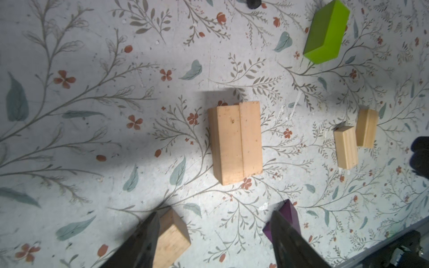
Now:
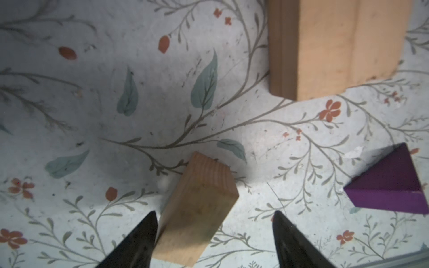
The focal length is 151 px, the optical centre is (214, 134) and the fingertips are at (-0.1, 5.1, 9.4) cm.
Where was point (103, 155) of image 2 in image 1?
[105, 219]
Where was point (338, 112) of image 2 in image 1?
[250, 184]
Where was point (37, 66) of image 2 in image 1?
[79, 165]
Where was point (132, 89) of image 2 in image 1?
[135, 176]
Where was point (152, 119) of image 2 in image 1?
[144, 193]
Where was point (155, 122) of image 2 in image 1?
[146, 194]
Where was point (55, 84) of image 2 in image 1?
[86, 175]
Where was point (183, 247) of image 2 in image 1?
out of view
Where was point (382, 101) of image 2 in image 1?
[271, 177]
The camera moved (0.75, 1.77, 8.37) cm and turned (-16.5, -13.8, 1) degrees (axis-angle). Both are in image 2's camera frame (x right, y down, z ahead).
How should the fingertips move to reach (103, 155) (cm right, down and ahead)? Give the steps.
Match in image 1: (105, 219)
Lens distortion: small
Without the rotation = (105, 219) rotated by (16.5, 13.8, -1) degrees = (161, 163)
Parallax in x = 161 - 103 = 58 px
Pixels from centre = 161 - 214 = -53 px
Depth = (focal length * move right - pixels from centre * move ahead) / parallax = (151 * 0.75 - (-53) * 8.37) / 58 = (113.25 - (-443.61)) / 58 = 556.86 / 58 = 9.6 cm
Right of the camera = (x - centre x) * depth / focal length = (103 - 214) * 9.6 / 151 = -7.1 cm
Down from the camera = (y - centre y) * depth / focal length = (155 - 134) * 9.6 / 151 = 1.3 cm
From the fingertips = (right, down, depth) - fingertips = (-7.1, 1.3, 9.6) - (-0.1, 5.1, 9.4) = (-7.0, -3.8, 0.2) cm
Would the fingertips close on that exact spot? no
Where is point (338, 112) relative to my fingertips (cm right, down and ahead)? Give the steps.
Match in image 1: (250, 184)
Lens distortion: small
Without the rotation = (250, 184) rotated by (16.5, 13.8, -1) degrees = (289, 140)
Parallax in x = 289 - 338 = -49 px
Pixels from centre = 289 - 214 = 75 px
Depth = (focal length * move right - pixels from centre * move ahead) / parallax = (151 * 0.75 - 75 * 8.37) / (-49) = (113.25 - 627.75) / (-49) = -514.5 / (-49) = 10.5 cm
Right of the camera = (x - centre x) * depth / focal length = (338 - 214) * 10.5 / 151 = 8.6 cm
Down from the camera = (y - centre y) * depth / focal length = (112 - 134) * 10.5 / 151 = -1.5 cm
From the fingertips = (right, down, depth) - fingertips = (8.6, -1.5, 10.5) - (-0.1, 5.1, 9.4) = (8.7, -6.6, 1.1) cm
Would the fingertips close on that exact spot? no
